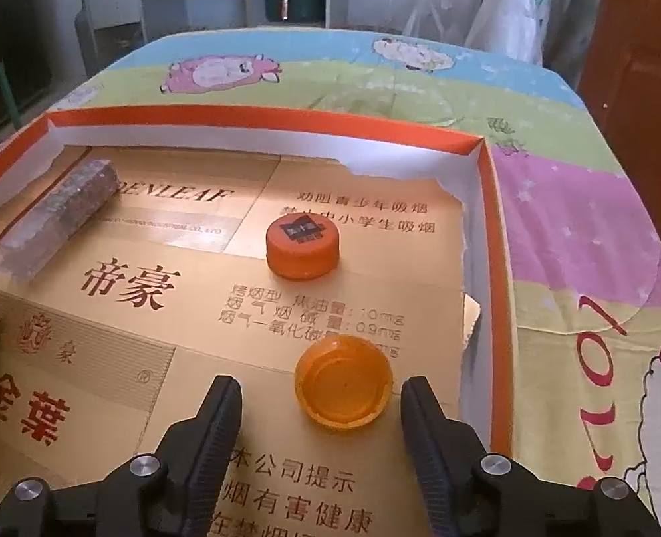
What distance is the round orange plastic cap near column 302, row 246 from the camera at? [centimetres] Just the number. 15.6
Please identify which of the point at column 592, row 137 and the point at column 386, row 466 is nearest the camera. point at column 386, row 466
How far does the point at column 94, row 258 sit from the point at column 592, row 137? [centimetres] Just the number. 37.8
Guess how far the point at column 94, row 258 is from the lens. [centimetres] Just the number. 17.1
